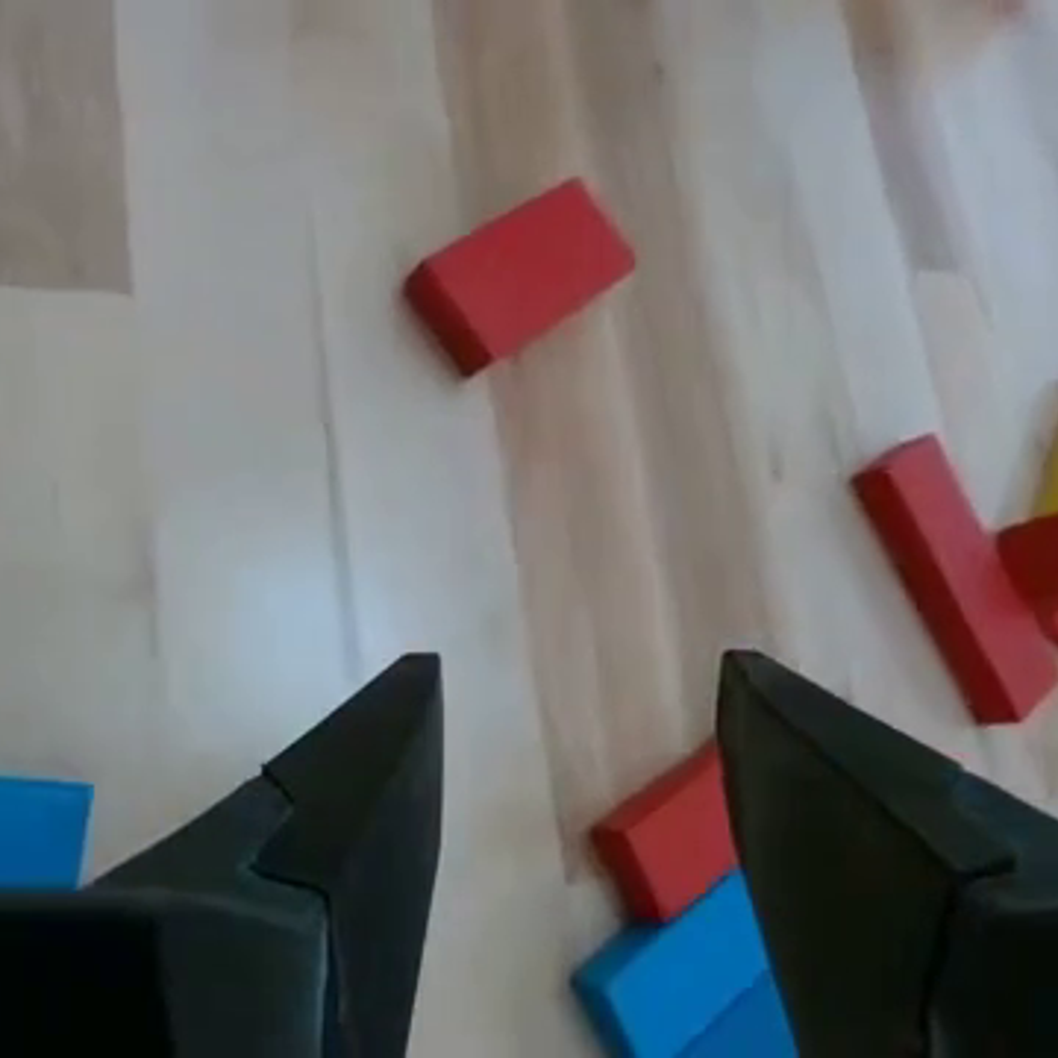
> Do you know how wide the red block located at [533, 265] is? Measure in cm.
3.1 centimeters
